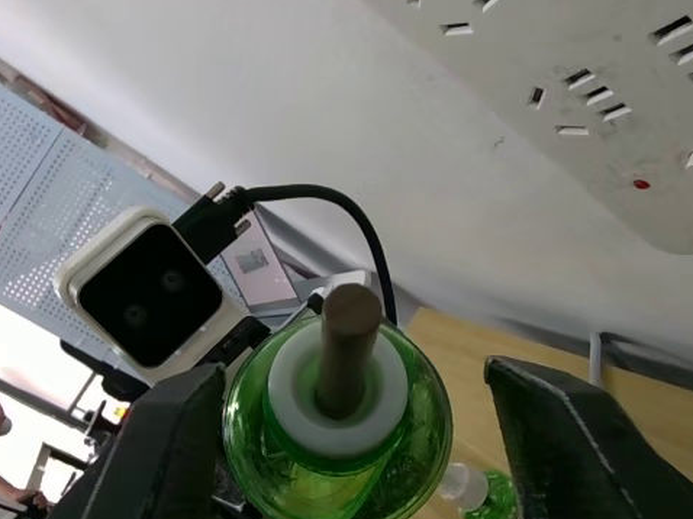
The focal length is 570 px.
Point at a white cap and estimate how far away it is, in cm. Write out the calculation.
Location: (464, 486)
Edges: (455, 505), (473, 469)
Span in pixels = sqrt((473 - 455)^2 + (505 - 469)^2) = 40 px
Physical span: about 2.7 cm
Depth = focal length * physical span / span in pixels = 570 * 2.7 / 40 = 38.5 cm
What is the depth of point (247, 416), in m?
0.102
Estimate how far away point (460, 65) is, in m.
0.163
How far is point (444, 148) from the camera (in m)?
0.341
